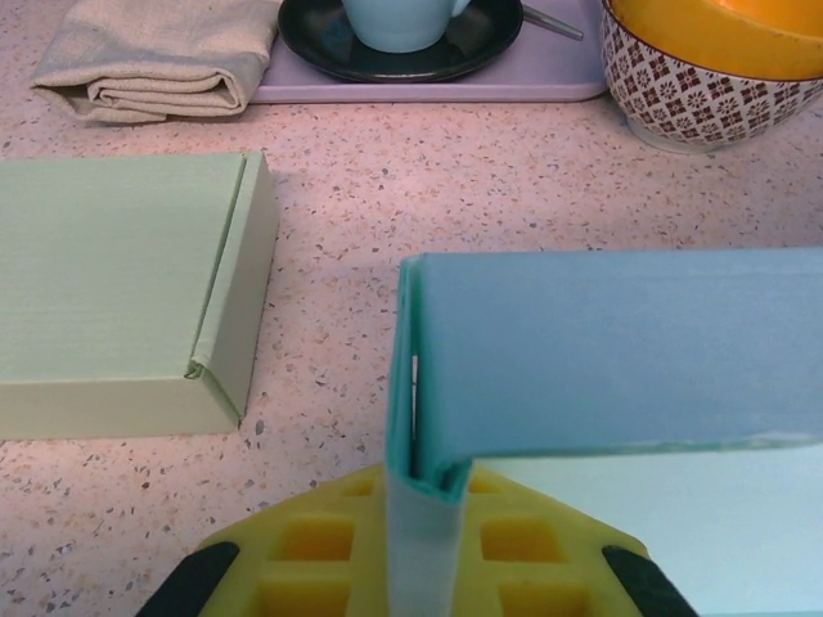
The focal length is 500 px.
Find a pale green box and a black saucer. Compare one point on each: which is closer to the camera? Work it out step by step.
Pale green box: pixel (135, 257), depth ~ 17.3 cm
Black saucer: pixel (315, 31), depth ~ 30.1 cm
Comparison: 17.3 < 30.1
Closer to the camera: pale green box
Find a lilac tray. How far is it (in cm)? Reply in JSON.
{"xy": [549, 67], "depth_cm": 29.9}
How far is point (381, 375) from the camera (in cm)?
19.2
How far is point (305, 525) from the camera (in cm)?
6.9
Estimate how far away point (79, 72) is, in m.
0.242
